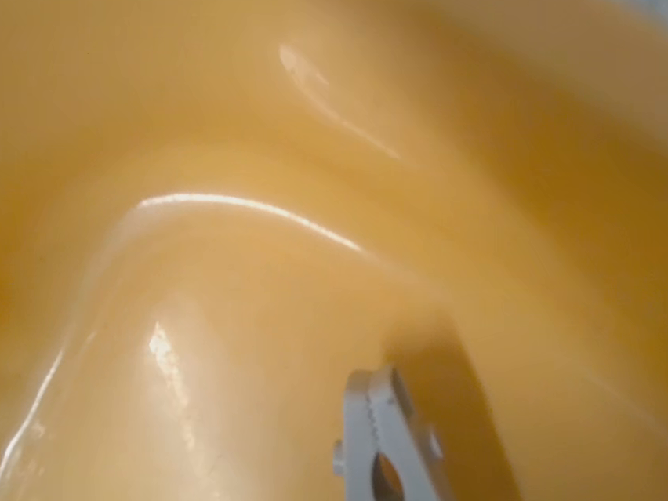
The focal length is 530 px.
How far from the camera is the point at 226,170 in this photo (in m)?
0.092

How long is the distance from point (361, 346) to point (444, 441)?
2.5cm

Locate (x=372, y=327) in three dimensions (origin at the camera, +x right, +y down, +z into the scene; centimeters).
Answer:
(0.7, 1.3, 9.3)

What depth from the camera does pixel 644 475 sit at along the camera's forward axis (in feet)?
0.312

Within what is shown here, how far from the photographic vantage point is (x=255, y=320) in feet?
0.309

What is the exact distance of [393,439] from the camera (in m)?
0.086

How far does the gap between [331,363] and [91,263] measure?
1.77 inches

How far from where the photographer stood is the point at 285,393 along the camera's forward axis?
94 mm

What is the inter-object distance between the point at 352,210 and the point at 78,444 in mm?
66

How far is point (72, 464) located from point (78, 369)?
0.058ft

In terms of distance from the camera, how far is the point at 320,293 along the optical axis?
0.305ft

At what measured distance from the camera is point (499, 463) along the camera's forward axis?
9.7 cm

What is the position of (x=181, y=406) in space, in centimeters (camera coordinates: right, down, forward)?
(-2.8, 2.7, 9.6)

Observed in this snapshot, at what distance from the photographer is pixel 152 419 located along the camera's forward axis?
9.7 cm

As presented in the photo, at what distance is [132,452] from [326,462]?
0.121 feet

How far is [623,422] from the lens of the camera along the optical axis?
0.096 meters

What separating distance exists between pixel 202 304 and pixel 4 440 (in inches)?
1.81

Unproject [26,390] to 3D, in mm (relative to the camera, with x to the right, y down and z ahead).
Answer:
(-57, 25, 98)
